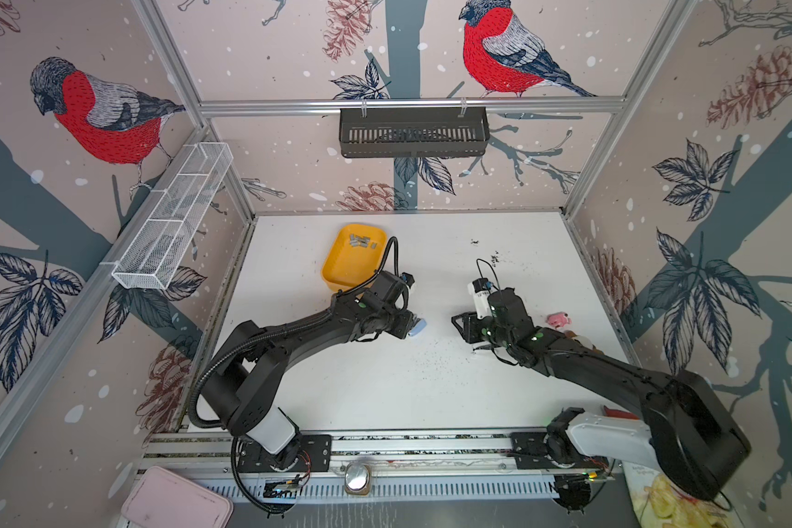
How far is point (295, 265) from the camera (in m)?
1.111
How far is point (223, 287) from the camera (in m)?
1.098
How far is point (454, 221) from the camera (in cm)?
123.2
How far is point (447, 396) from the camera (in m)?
0.833
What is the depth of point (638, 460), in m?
0.511
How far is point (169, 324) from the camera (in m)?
0.853
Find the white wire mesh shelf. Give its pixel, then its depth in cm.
(171, 212), 80.1 cm
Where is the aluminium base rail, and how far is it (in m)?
(501, 464), 0.735 m
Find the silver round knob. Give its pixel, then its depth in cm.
(356, 472), 63.3 cm
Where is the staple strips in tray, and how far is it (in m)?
(354, 240), 1.147 m
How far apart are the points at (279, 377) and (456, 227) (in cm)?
86.1
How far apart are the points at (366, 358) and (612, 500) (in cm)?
60.4
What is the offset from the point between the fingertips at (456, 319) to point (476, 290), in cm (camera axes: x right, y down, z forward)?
3.1, -8.9, -8.2
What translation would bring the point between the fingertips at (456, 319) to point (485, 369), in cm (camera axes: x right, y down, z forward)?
7.2, 12.9, -0.4
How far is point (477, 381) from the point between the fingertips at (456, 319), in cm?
16.3
